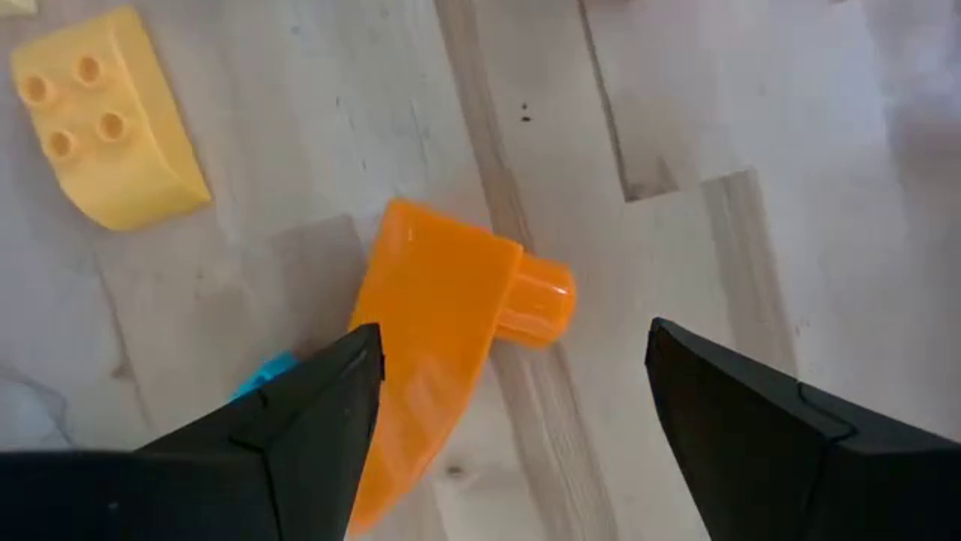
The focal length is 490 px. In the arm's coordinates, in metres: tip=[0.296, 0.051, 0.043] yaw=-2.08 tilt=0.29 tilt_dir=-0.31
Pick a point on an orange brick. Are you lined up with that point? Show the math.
Orange brick: pixel (443, 338)
Spot straight below the gripper: (521, 324)
Error right in the image ~ -0.021 m
Error up in the image ~ -0.004 m
Image right, in the arm's axes = (cos(yaw), sin(yaw)) = (cos(-2.08), sin(-2.08)) = (-0.487, -0.873)
Image up, in the arm's axes = (-sin(yaw), cos(yaw)) = (0.873, -0.487)
Move = error right * image right + error up * image up = -0.021 * (-0.487, -0.873) + (-0.004) * (0.873, -0.487) = (0.007, 0.020) m
New position = tip + move = (0.296, 0.051) + (0.007, 0.020) = (0.303, 0.071) m
Length of the move = sqrt(0.007**2 + 0.020**2) = 0.021 m
Lined up (within 0.02 m)? 0.021 >= 0.02, so no
